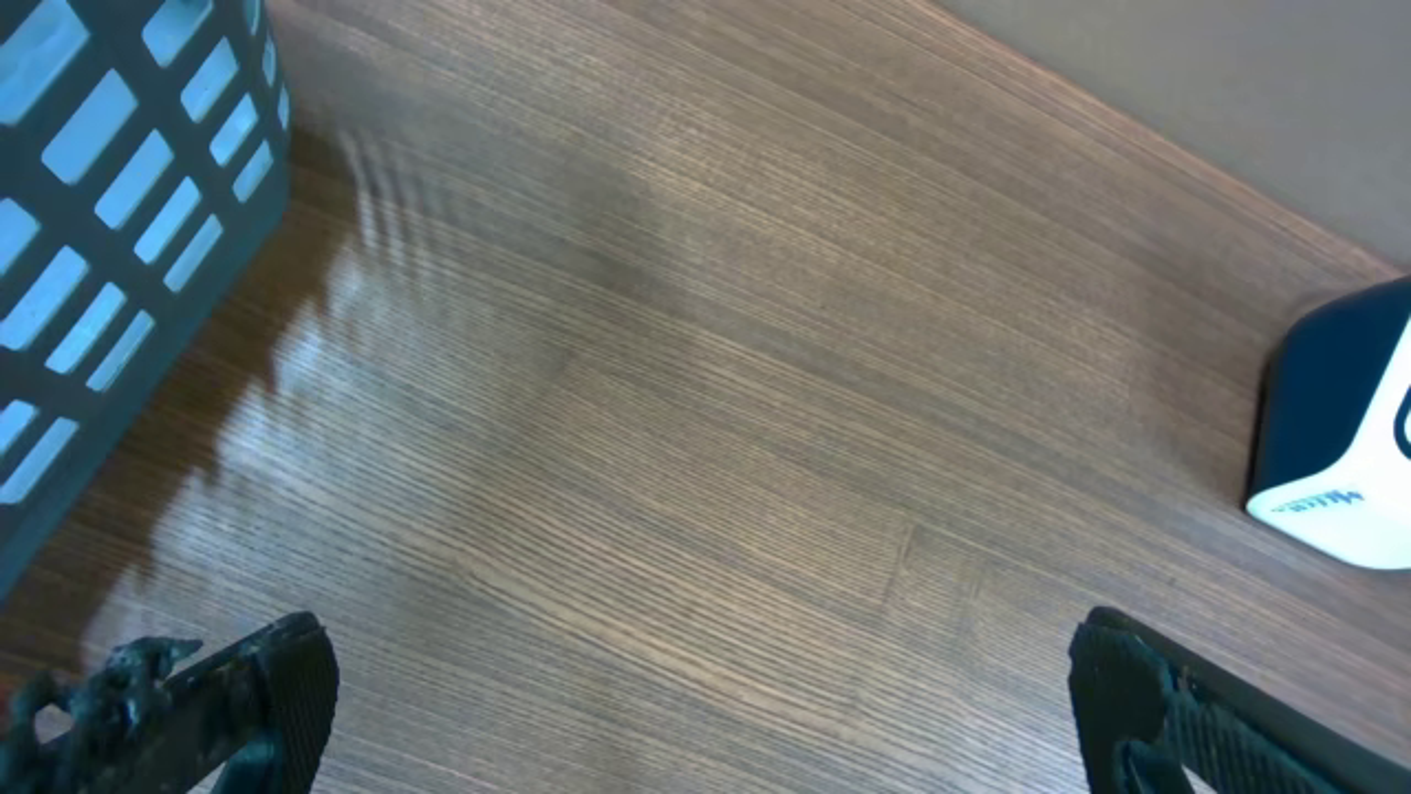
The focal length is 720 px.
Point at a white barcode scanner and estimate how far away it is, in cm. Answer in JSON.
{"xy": [1330, 473], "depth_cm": 31.1}
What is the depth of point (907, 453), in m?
0.32
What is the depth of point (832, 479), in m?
0.31
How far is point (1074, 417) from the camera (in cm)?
34.7
